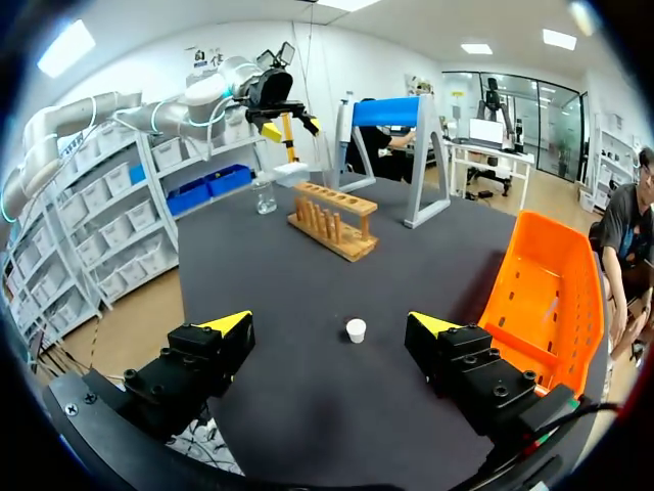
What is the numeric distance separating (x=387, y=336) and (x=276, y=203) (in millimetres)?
556

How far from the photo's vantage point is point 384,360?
20.7 centimetres

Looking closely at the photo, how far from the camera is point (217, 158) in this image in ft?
6.970

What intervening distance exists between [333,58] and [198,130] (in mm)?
3125

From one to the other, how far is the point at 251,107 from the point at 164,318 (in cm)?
170.0

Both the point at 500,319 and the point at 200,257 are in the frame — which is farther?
the point at 200,257

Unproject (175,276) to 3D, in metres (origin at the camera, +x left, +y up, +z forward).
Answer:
(1.526, -0.370, 1.687)

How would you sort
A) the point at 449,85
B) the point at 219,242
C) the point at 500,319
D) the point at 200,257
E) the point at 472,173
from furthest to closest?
the point at 449,85, the point at 472,173, the point at 219,242, the point at 200,257, the point at 500,319

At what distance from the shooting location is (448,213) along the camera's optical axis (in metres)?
0.461

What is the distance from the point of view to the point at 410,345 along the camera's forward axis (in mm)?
94

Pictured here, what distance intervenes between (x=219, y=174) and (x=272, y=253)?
2.112 m

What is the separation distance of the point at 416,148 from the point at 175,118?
2.102 ft

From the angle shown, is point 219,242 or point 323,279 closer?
point 323,279

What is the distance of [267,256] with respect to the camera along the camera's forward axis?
0.421m

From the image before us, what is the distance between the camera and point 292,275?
0.360m

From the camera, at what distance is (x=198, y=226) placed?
624 millimetres

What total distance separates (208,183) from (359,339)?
1912 millimetres

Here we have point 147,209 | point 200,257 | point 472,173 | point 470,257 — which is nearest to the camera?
point 470,257

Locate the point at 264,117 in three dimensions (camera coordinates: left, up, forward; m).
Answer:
(0.135, 0.244, 0.369)

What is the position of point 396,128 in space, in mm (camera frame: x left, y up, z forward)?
(-745, 1253, 2145)

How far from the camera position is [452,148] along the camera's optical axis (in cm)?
155.2

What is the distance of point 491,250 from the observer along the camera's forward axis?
322 millimetres
